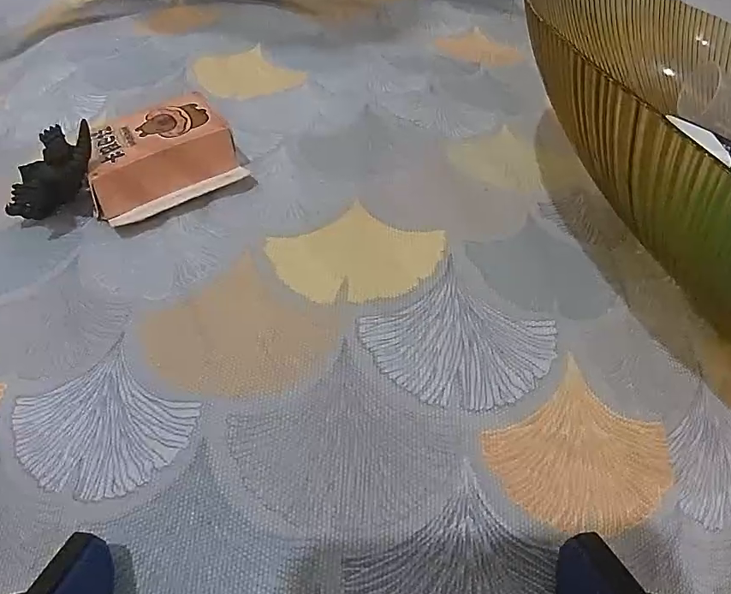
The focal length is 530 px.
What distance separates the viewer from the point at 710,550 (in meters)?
0.104

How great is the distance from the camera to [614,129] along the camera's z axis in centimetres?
12.1

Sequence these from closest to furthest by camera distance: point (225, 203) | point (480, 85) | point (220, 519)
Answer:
1. point (220, 519)
2. point (225, 203)
3. point (480, 85)

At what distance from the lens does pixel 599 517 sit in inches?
4.36

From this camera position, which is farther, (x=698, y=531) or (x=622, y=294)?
(x=622, y=294)

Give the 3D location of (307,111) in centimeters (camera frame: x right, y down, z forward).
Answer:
(-2.5, -8.4, 22.8)

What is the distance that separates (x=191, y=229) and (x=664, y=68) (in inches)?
9.34

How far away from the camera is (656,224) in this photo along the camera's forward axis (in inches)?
5.00

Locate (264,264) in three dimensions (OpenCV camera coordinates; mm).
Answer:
(-31, -10, 161)

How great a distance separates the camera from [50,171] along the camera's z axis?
15.6cm

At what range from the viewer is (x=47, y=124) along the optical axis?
0.729ft

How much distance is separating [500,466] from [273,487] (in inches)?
2.13

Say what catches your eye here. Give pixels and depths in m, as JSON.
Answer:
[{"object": "amber ribbed bowl", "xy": [711, 260], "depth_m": 0.112}]

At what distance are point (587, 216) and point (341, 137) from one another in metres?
0.102

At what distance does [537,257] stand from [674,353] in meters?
0.055

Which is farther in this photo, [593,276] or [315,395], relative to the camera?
[593,276]

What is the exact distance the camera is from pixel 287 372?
5.31 inches

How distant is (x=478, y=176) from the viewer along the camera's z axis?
199mm
